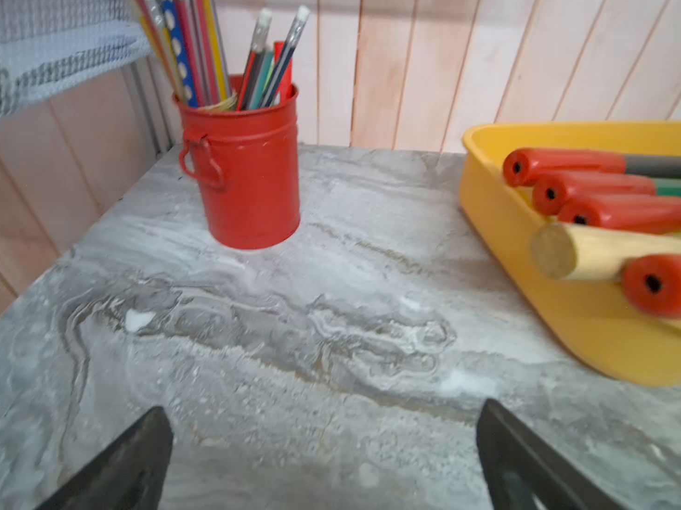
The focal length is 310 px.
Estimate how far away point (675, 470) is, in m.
0.16
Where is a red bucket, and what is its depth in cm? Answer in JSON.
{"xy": [243, 145], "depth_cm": 22.1}
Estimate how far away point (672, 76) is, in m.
0.39
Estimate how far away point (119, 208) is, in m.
0.32
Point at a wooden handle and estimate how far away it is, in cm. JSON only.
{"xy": [577, 251], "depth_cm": 13.2}
